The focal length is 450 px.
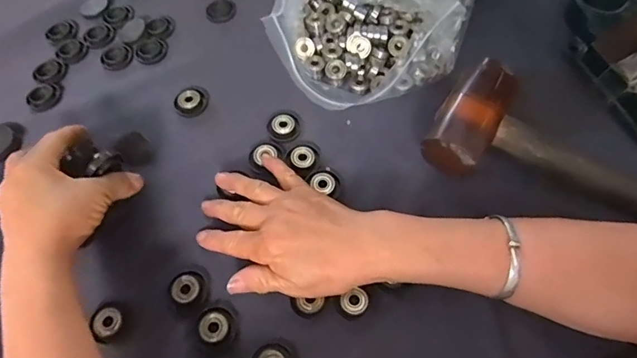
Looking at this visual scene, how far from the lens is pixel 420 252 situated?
0.32 m

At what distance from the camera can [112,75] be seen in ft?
1.57

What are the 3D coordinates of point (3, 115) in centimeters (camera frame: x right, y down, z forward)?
(-32.1, -6.5, 45.5)

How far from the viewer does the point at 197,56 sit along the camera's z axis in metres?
0.49

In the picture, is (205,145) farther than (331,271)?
Yes

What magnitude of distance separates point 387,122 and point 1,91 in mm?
408

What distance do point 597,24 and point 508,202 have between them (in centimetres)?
22.3

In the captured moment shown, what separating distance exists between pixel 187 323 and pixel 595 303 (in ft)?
0.97

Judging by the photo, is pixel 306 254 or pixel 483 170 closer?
pixel 306 254

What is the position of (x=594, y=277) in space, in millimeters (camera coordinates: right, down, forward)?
(188, 68, 304)

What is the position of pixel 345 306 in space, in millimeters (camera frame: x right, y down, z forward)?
(21, 98, 343)

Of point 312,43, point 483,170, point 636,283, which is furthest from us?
point 312,43

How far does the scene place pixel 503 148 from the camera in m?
0.39

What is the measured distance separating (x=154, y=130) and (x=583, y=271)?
1.243ft

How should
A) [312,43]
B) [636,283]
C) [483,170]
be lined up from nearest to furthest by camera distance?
[636,283] → [483,170] → [312,43]

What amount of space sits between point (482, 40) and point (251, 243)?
0.39 m

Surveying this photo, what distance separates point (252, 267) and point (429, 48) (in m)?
0.29

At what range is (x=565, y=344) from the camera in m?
0.33

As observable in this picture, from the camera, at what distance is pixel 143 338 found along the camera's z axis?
34.2 cm

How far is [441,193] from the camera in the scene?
40.8 cm

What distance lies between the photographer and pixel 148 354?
335 mm

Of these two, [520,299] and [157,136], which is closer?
[520,299]

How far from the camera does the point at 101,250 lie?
1.216 ft
